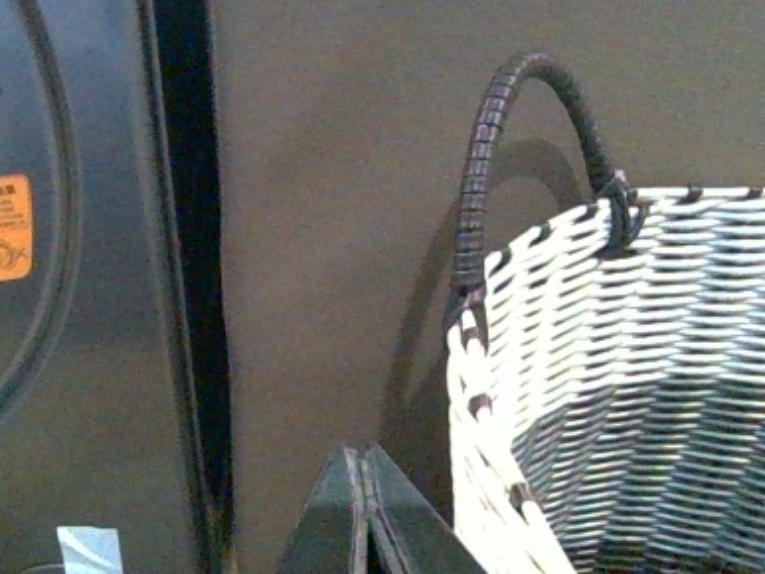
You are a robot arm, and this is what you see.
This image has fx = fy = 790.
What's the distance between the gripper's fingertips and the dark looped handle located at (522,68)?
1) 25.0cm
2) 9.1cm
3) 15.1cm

1

